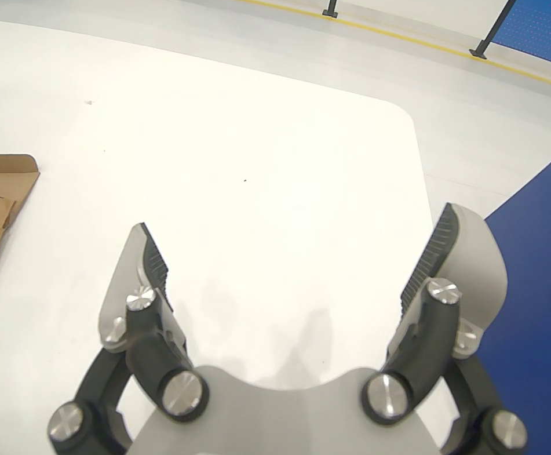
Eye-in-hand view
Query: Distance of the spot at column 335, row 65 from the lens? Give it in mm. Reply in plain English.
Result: In this image, the depth of the spot at column 335, row 65 is roughly 2012 millimetres.
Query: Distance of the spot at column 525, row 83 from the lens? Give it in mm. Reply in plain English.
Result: In this image, the depth of the spot at column 525, row 83 is roughly 2264 millimetres.
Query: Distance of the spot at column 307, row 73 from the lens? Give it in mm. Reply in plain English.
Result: In this image, the depth of the spot at column 307, row 73 is roughly 1890 millimetres.
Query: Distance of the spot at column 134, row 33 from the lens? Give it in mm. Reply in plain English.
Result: In this image, the depth of the spot at column 134, row 33 is roughly 1950 millimetres.
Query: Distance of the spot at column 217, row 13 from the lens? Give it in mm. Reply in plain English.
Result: In this image, the depth of the spot at column 217, row 13 is roughly 2306 millimetres.
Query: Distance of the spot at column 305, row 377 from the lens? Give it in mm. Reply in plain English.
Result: In this image, the depth of the spot at column 305, row 377 is roughly 222 millimetres.
